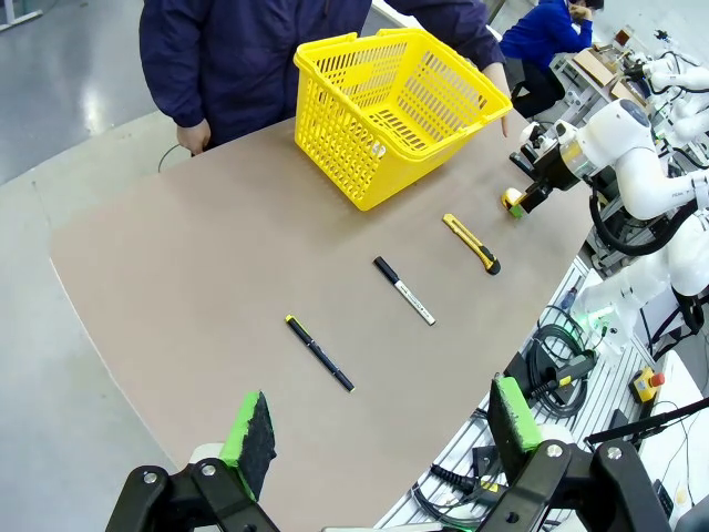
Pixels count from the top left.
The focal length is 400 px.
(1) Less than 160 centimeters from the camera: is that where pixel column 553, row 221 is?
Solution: yep
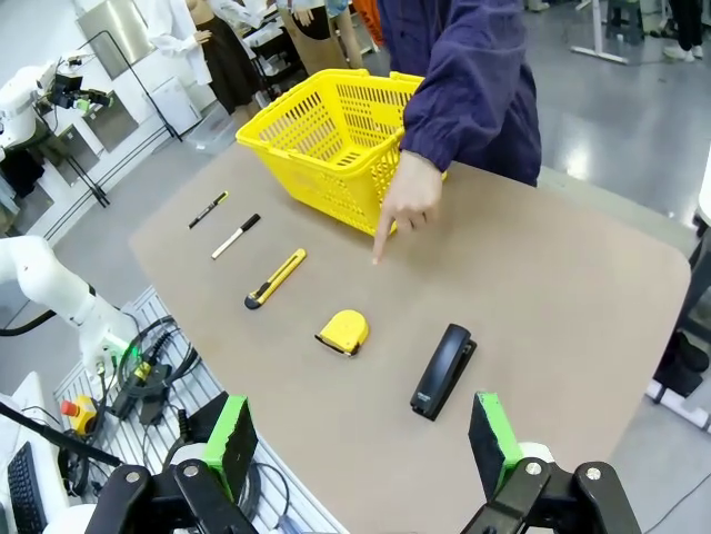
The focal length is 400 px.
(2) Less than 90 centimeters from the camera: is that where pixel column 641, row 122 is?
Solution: nope
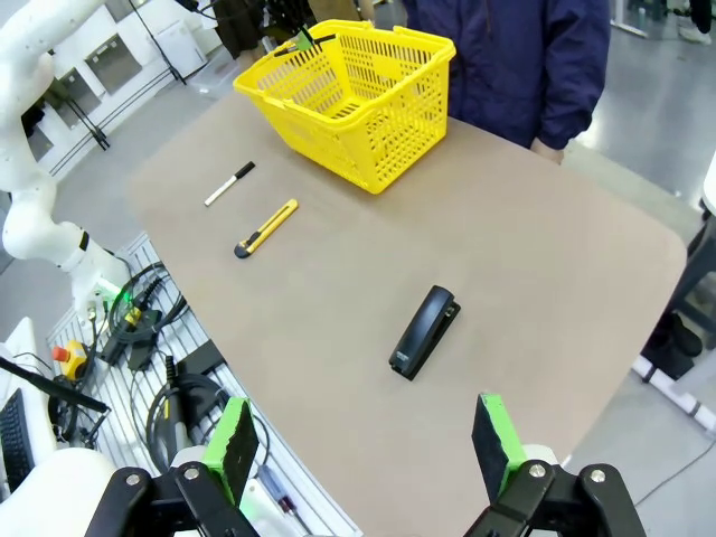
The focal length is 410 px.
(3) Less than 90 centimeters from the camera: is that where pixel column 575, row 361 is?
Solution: yep
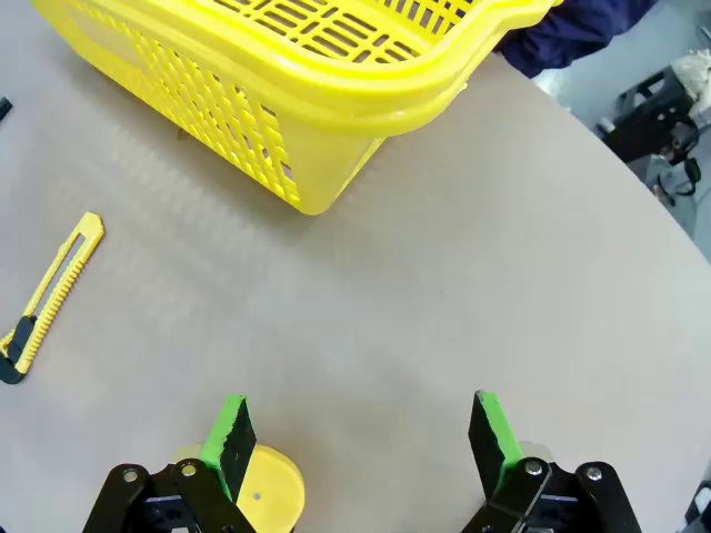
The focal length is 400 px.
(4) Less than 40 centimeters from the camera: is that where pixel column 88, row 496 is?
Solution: yep
